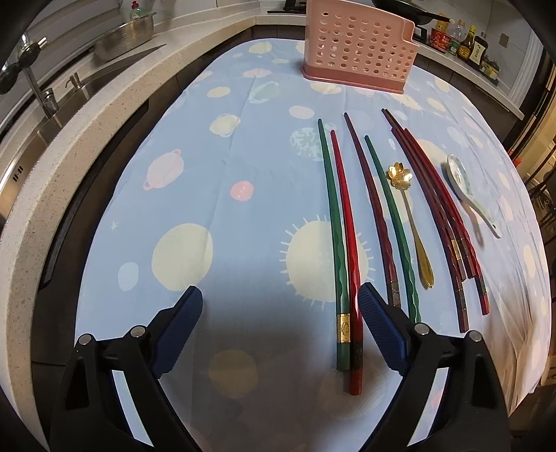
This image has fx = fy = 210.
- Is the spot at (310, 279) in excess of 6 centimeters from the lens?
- Yep
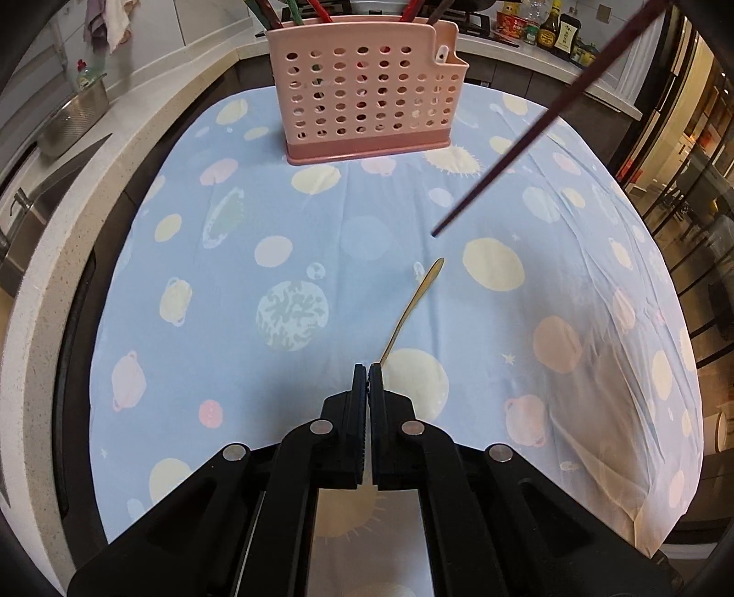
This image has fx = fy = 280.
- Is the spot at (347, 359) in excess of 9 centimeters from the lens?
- Yep
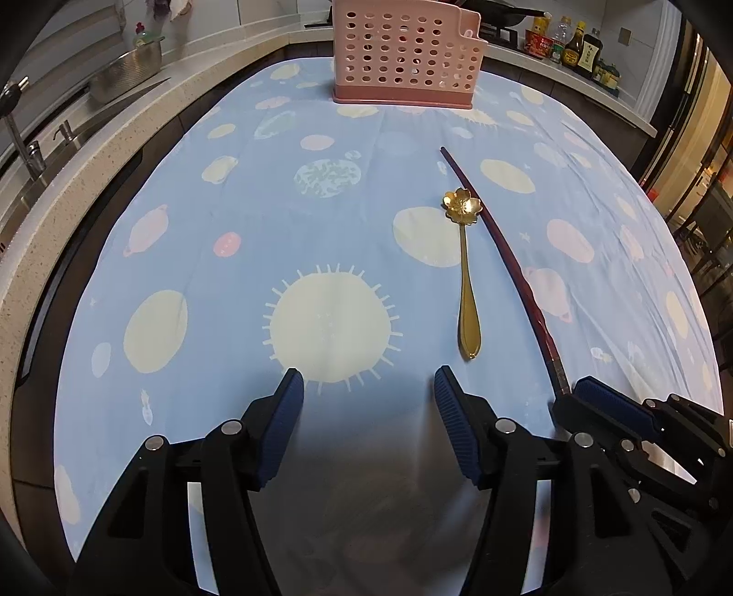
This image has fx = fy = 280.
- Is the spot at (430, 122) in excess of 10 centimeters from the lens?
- Yep
